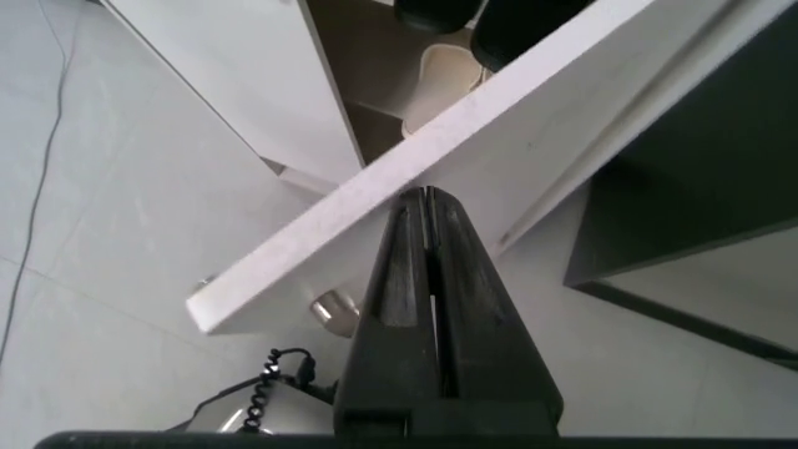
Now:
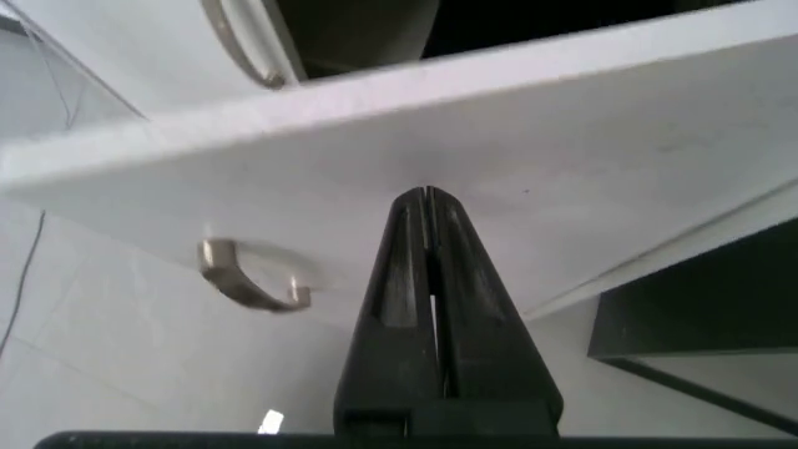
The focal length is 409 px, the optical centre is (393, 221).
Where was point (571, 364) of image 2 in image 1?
[549, 295]
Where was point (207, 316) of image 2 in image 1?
[210, 249]
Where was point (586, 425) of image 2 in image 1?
[559, 349]
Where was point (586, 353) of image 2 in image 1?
[562, 282]
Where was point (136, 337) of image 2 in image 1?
[144, 269]
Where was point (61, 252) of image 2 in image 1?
[69, 190]
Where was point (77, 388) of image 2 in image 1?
[92, 314]
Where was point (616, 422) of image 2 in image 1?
[586, 346]
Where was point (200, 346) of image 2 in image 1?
[204, 276]
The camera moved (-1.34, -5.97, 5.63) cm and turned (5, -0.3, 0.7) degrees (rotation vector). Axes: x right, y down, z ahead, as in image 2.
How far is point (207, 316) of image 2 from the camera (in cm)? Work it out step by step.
Match in image 1: (210, 249)
Lens distortion: small
Corrected for the turn = (210, 249) rotated by (-5, 0.3, -0.7) degrees = (211, 287)
Shift in y = 287 − 316 = -29 px
Pixels from centre = 287 − 221 = 66 px
Depth = (focal length × move down − pixels from centre × move ahead) / shift = (409 × (-5.97) − 66 × 5.63) / (-29) = (-2441.73 − 371.58) / (-29) = -2813.31 / (-29) = 97.0 cm
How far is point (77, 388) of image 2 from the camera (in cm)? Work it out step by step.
Match in image 1: (92, 314)
Lens distortion: small
Corrected for the turn = (92, 314) rotated by (-5, 0.3, -0.7) degrees = (89, 356)
Shift in y = 356 − 388 = -32 px
Pixels from centre = 356 − 221 = 135 px
Depth = (focal length × move down − pixels from centre × move ahead) / shift = (409 × (-5.97) − 135 × 5.63) / (-32) = (-2441.73 − 760.05) / (-32) = -3201.78 / (-32) = 100.1 cm
